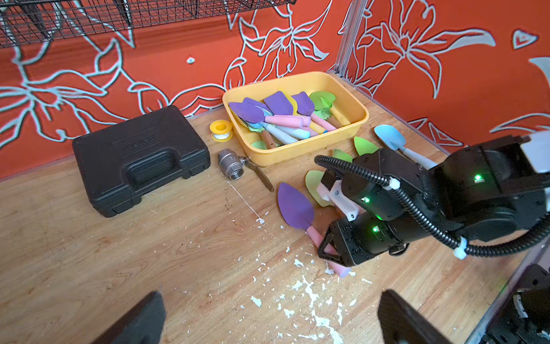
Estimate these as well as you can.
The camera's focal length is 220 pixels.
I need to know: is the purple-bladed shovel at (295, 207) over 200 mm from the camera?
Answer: yes
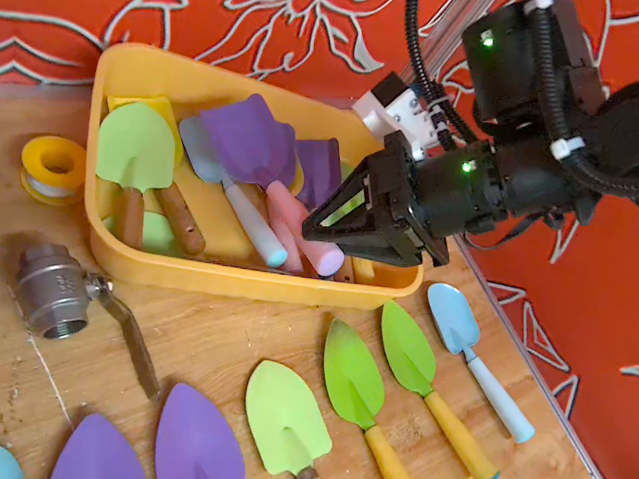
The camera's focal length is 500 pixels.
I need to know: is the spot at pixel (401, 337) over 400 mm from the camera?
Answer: yes
